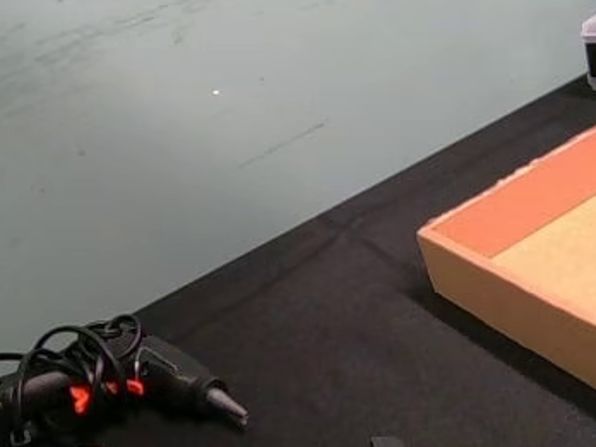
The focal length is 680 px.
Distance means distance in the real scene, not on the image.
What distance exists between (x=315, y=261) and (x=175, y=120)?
325 millimetres

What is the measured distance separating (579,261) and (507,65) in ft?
1.808

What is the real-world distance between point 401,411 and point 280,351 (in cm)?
8.3

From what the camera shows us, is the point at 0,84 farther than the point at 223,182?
No

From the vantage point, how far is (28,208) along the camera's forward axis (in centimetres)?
66.5

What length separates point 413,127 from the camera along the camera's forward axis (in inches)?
32.73

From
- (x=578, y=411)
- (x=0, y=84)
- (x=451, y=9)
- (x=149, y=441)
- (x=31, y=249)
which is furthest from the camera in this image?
(x=451, y=9)

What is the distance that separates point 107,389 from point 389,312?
156 millimetres

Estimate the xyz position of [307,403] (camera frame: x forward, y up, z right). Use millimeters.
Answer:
(332, -87, 4)

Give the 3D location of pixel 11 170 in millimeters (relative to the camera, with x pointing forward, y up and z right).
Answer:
(646, 53, -287)

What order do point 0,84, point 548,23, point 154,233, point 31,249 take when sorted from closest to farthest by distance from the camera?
point 0,84
point 31,249
point 154,233
point 548,23

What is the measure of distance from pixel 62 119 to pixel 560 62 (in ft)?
2.044

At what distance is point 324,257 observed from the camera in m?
0.440

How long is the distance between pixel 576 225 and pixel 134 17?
0.456 meters

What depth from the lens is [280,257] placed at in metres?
0.456

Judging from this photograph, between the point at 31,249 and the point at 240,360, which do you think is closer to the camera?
the point at 240,360

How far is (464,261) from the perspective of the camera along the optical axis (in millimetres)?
332

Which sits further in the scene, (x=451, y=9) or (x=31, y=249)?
(x=451, y=9)

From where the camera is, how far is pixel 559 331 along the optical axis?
11.55 inches

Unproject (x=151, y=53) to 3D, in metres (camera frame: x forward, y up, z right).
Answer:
(0.668, 0.172, -0.149)

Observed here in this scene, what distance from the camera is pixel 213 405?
33.6 centimetres

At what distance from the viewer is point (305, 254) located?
17.65 inches

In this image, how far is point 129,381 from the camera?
354mm
